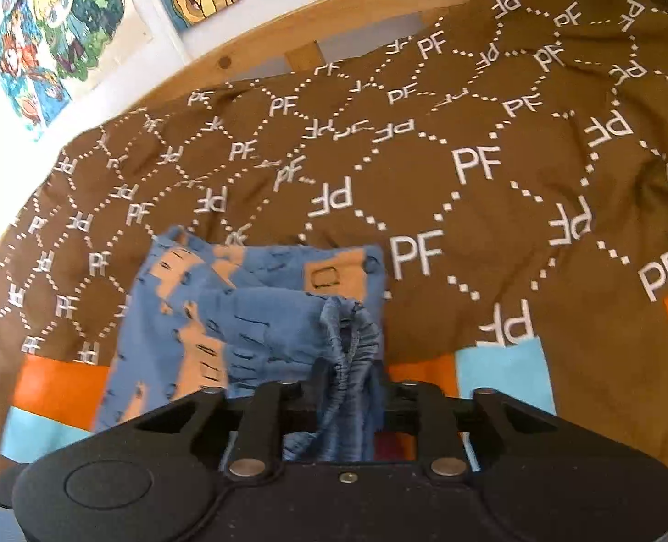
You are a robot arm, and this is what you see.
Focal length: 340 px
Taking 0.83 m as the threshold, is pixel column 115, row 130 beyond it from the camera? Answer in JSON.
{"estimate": false}
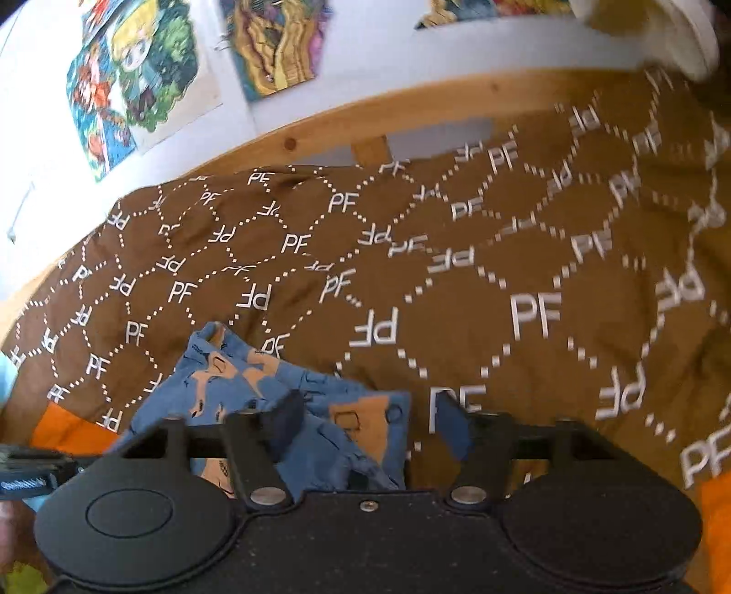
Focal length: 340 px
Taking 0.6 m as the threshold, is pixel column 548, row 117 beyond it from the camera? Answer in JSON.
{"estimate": false}
